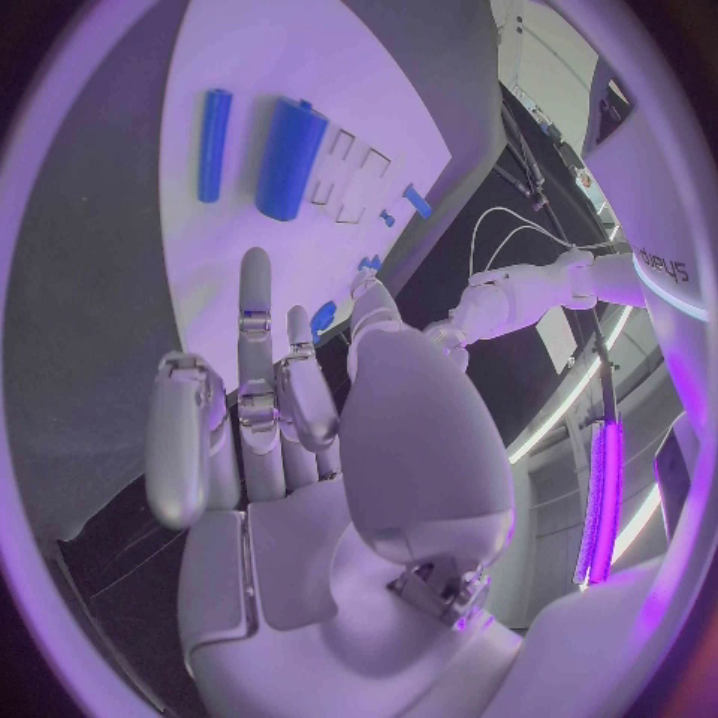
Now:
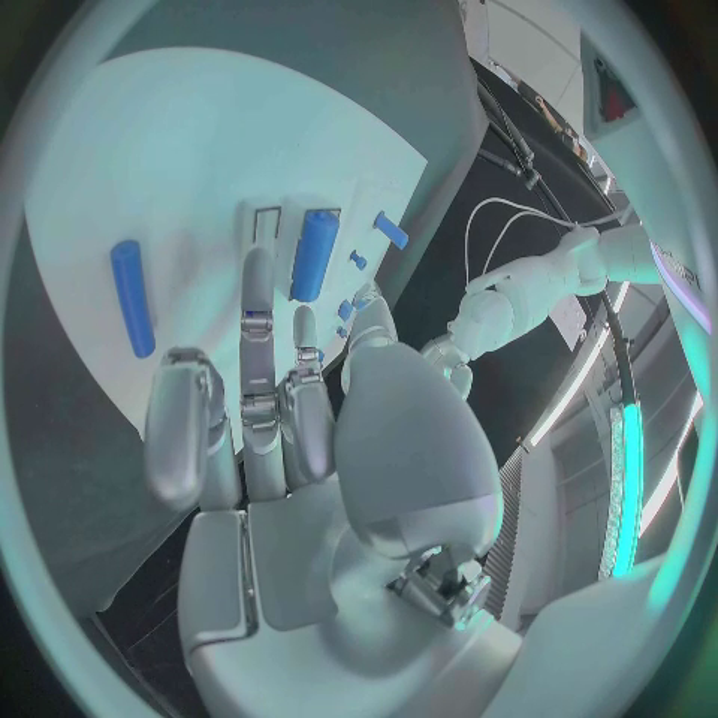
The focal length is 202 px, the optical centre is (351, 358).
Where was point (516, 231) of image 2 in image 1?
[519, 241]
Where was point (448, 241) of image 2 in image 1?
[456, 240]
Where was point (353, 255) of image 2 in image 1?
[383, 213]
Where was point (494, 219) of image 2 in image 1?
[500, 225]
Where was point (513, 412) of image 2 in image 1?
[500, 418]
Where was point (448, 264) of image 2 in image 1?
[453, 261]
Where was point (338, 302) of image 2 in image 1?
[361, 257]
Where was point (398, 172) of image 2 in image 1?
[429, 155]
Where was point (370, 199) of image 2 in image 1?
[405, 169]
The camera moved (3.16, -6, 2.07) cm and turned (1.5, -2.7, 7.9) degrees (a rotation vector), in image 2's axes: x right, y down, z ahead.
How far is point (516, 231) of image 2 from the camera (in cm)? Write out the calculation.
Same point in image 1: (519, 241)
Lens distortion: too large to triangulate
Depth ≈ 48.3 cm
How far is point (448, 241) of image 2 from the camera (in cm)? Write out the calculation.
Same point in image 1: (456, 240)
Lens distortion: too large to triangulate
Depth ≈ 61.3 cm
